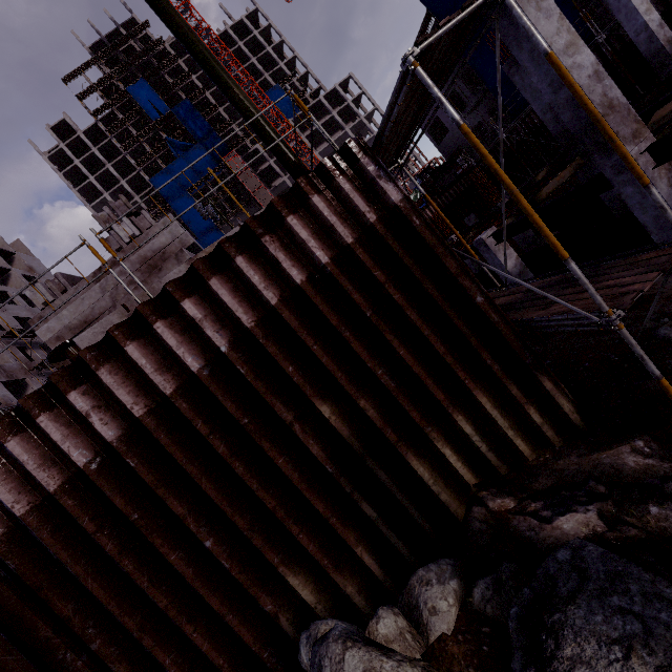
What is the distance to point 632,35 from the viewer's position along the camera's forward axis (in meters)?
12.5

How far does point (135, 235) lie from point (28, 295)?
8.71 ft

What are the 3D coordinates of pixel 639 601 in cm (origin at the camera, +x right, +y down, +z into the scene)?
(274, 239, 303)

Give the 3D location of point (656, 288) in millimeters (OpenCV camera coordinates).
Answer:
(9510, -1416, 9961)

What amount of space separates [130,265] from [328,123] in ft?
240

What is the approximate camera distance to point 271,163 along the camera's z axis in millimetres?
64500

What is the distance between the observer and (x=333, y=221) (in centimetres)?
517

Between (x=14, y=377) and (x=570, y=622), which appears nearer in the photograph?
(x=570, y=622)

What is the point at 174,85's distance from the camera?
6594 centimetres

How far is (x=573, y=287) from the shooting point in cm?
552

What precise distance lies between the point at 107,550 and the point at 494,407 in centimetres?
608

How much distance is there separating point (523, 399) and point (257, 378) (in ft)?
14.0

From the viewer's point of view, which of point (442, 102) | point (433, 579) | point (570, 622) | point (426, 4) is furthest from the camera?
point (426, 4)

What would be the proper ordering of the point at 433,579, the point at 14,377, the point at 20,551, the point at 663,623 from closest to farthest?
the point at 663,623 → the point at 433,579 → the point at 20,551 → the point at 14,377

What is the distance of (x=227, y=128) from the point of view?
7169 cm

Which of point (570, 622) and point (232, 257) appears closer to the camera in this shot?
point (570, 622)

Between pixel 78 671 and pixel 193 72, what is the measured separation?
3684 inches

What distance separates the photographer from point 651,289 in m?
9.99

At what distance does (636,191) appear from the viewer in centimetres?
653

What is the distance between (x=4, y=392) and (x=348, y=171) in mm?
36284

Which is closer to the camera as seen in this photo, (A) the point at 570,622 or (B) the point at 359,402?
(A) the point at 570,622

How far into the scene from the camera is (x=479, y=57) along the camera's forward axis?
27.0 metres

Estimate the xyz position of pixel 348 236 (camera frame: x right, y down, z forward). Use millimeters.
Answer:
(187, -1533, 5191)
